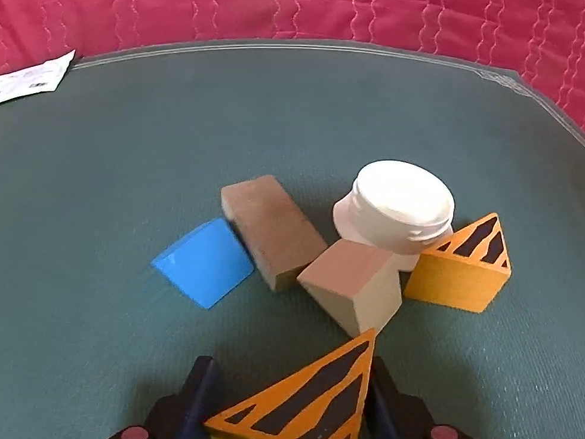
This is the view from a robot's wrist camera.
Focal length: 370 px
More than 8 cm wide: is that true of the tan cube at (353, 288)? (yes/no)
No
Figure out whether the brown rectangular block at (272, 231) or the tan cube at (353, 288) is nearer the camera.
The tan cube
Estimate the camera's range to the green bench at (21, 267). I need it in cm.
Approximately 15.3 cm
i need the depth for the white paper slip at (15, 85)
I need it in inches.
Approximately 11.8 in
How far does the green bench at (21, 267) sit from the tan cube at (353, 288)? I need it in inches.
Approximately 6.4 in
